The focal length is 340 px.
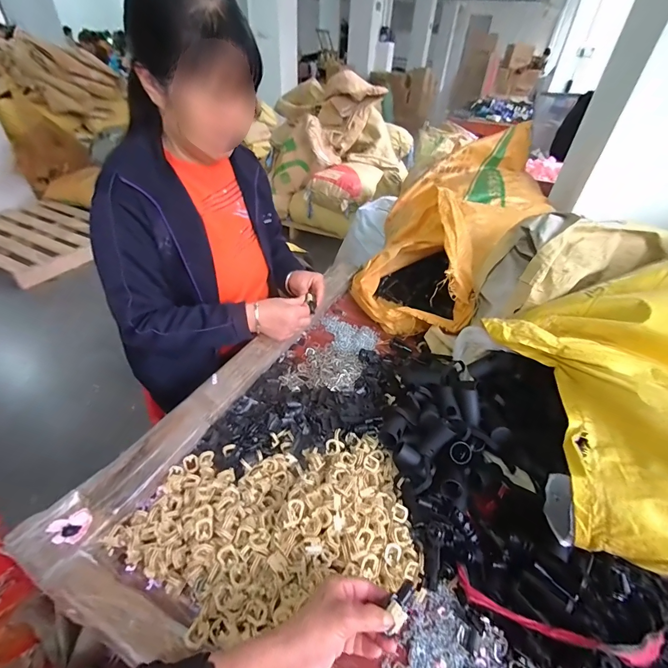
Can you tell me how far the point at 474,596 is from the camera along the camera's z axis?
16.20 inches

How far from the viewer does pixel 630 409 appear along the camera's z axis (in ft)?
1.393

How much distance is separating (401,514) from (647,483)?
29.6 cm

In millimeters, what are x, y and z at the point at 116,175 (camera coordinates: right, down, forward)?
(-355, -259, 557)

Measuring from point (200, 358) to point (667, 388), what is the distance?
0.771 m

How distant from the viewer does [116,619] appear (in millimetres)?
387

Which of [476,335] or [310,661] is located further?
[476,335]

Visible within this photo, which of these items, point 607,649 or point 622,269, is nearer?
point 607,649

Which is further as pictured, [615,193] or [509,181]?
[509,181]

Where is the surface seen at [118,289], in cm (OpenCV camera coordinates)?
(-38.4, -8.0, 60.9)

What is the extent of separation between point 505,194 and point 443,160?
25.0 centimetres

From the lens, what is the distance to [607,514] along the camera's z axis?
392 millimetres

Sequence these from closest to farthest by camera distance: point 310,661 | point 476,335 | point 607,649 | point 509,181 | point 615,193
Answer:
point 310,661 < point 607,649 < point 476,335 < point 615,193 < point 509,181

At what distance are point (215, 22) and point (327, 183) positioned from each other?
6.361 ft

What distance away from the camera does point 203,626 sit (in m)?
0.385

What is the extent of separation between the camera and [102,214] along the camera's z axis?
0.578 meters

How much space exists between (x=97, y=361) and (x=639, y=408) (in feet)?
6.913

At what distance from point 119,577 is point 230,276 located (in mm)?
533

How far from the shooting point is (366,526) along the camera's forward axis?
457 mm

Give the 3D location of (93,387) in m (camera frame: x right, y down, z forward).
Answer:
(-1.199, 0.269, 1.705)

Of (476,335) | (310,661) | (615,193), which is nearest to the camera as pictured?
(310,661)

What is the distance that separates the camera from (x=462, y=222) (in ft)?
2.567

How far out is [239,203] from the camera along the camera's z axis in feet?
2.408
